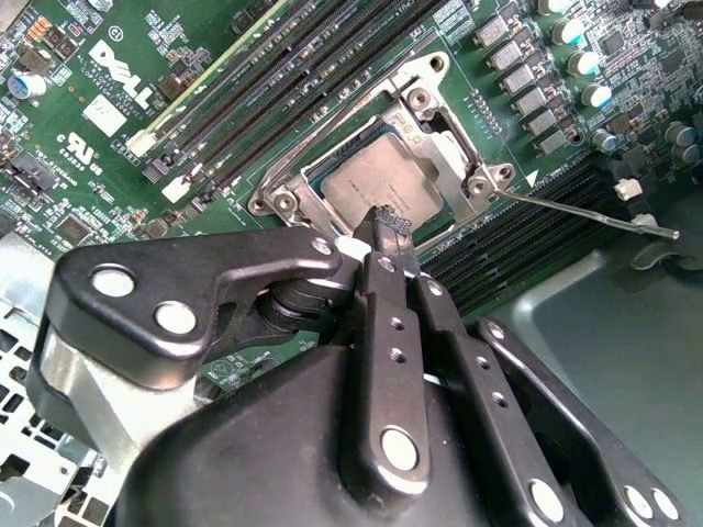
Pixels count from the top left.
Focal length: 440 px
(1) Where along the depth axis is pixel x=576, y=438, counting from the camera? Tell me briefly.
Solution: Somewhere near 9.4 centimetres.
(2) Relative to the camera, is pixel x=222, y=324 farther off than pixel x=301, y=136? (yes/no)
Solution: no
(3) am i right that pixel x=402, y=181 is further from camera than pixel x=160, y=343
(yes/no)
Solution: yes
